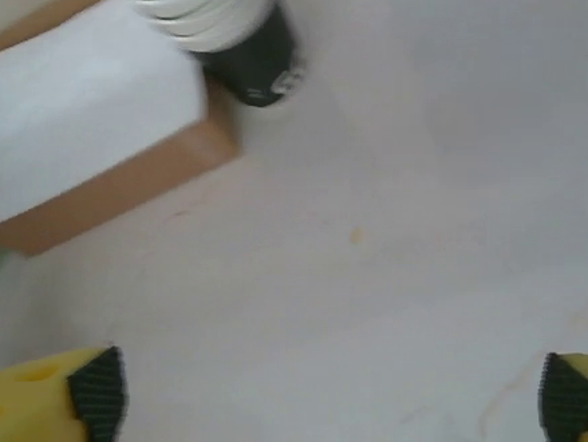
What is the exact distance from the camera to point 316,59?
1.366ft

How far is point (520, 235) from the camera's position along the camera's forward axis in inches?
12.26

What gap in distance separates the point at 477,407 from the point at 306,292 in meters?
0.12

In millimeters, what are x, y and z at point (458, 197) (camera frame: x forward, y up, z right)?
(334, 15, 106)

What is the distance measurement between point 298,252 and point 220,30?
153mm

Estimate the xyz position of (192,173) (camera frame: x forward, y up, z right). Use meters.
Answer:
(0.412, 0.037, -0.078)

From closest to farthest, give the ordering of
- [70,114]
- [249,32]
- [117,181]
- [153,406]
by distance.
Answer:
[249,32]
[153,406]
[117,181]
[70,114]

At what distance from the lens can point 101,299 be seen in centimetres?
41.2

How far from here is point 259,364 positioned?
0.35m

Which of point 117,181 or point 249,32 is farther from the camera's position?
point 117,181

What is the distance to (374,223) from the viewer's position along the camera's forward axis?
0.35m

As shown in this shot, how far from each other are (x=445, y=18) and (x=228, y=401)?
0.31 meters

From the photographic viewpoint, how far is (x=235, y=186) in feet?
1.32

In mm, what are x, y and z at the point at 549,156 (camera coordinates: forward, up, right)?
(321, 41, 162)

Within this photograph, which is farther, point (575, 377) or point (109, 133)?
point (109, 133)

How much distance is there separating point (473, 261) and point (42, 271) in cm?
34.0

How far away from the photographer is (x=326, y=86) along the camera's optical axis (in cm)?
40.3

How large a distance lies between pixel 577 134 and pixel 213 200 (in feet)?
0.85

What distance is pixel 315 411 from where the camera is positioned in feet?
1.06

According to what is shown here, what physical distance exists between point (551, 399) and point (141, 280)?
350 millimetres

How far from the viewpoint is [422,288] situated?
0.32m

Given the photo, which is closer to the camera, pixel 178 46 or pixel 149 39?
pixel 178 46

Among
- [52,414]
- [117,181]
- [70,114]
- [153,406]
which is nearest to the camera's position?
[52,414]
